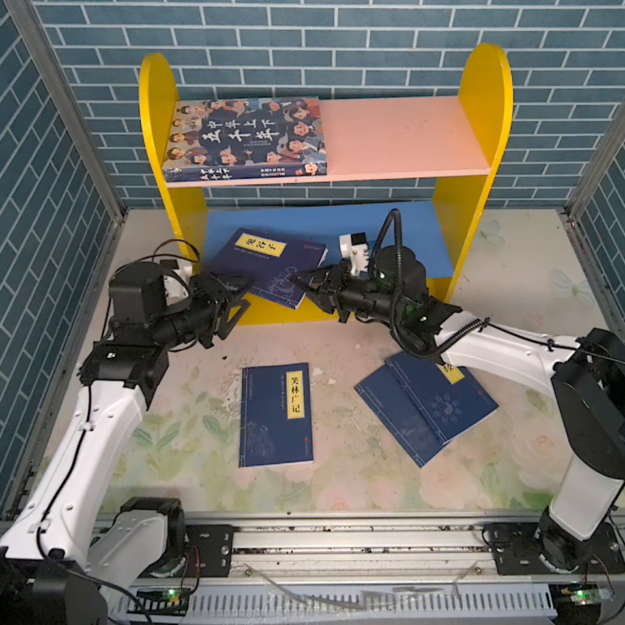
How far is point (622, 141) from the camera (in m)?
1.095
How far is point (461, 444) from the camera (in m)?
0.864
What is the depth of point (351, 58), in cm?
97.1
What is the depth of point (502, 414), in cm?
88.8
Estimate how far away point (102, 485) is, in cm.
47.5
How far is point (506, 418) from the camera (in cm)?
89.5
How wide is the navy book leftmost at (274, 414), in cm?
13.2
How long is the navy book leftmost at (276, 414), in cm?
19.5
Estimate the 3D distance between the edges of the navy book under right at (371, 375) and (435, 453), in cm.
18.0
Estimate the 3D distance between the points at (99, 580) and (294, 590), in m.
0.355
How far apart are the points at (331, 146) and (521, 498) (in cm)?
66.5
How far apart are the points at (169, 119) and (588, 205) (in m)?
1.046
